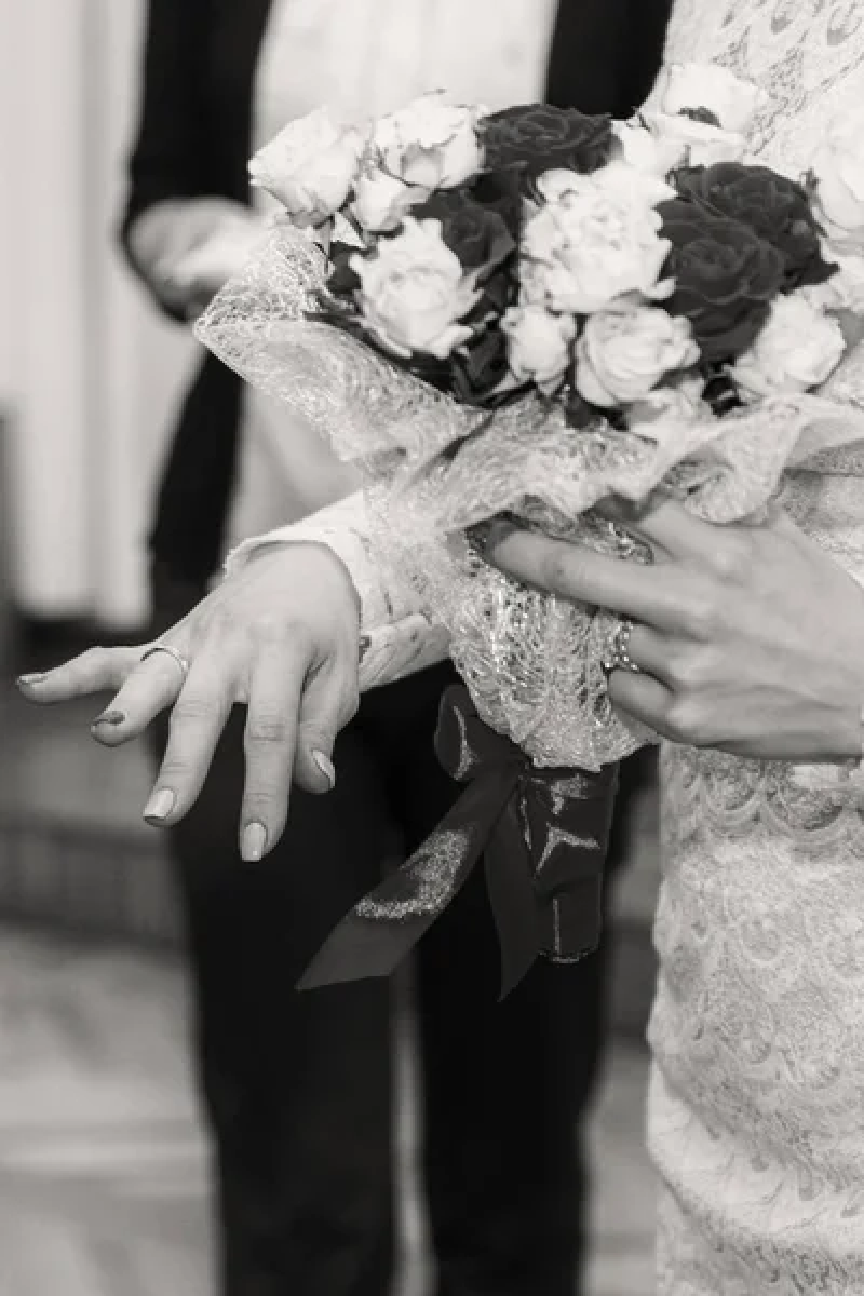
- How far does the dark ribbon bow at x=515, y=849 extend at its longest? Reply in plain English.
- around 0.7 feet
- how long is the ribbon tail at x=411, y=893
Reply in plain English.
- I make the ribbon tail at x=411, y=893 about 0.5 feet.
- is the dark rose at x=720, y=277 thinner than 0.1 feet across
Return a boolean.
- false
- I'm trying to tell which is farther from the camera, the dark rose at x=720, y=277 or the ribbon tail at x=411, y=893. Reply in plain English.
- It's the ribbon tail.
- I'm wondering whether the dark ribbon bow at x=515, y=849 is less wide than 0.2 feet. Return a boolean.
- false
